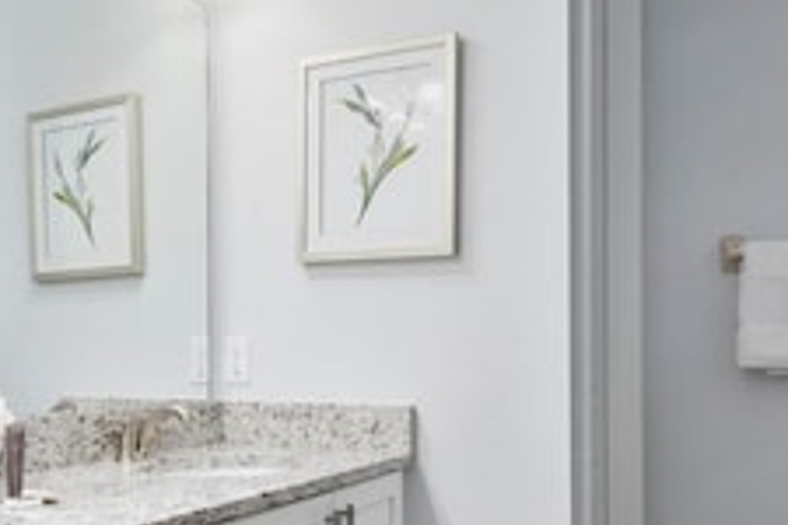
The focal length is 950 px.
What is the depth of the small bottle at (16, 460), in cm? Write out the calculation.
Edges: (15, 422), (15, 499)
Physical size ≈ 13.1 cm
Size in pixels = 499 − 422 = 77 px
Depth = focal length × physical size ÷ size in pixels = 950 × 13.1 ÷ 77 = 161.6 cm
